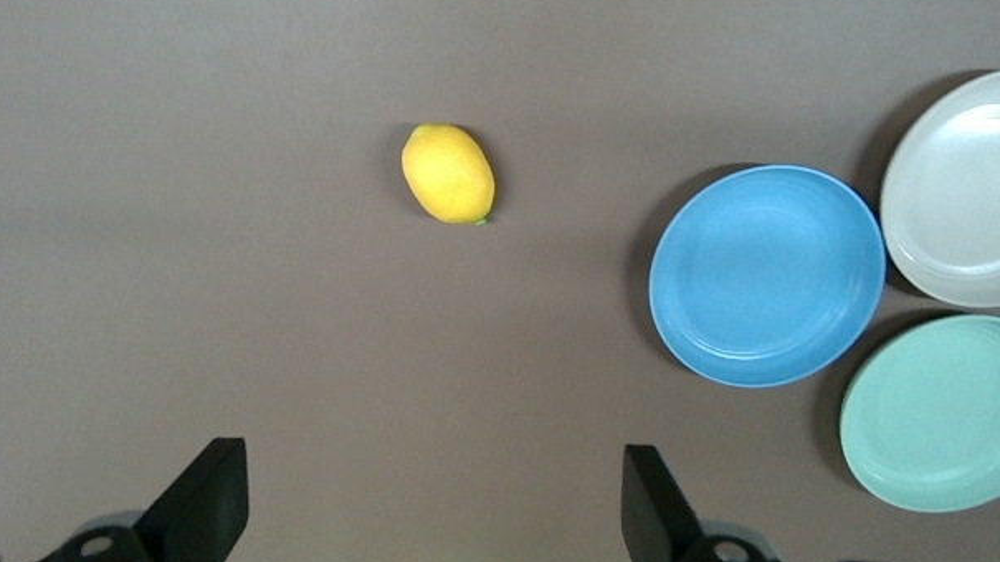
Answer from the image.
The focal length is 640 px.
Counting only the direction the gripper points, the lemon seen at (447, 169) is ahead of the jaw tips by 0.33 m.
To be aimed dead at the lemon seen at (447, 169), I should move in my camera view up.
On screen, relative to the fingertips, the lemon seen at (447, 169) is higher.
